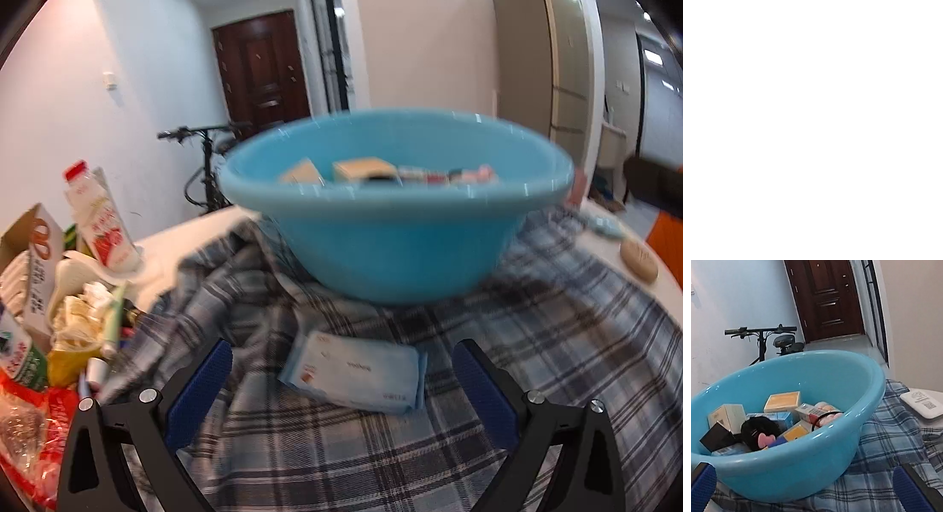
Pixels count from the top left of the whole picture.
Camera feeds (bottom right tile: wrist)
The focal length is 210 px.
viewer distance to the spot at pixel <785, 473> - 0.6 ft.
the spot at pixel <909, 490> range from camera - 0.3 ft.
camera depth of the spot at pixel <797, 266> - 11.6 ft.
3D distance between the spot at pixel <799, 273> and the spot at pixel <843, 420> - 13.3 ft.
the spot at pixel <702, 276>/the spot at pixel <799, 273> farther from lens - The spot at pixel <799, 273>.
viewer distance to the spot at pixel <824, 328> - 13.1 ft.
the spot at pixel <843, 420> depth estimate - 0.6 ft.
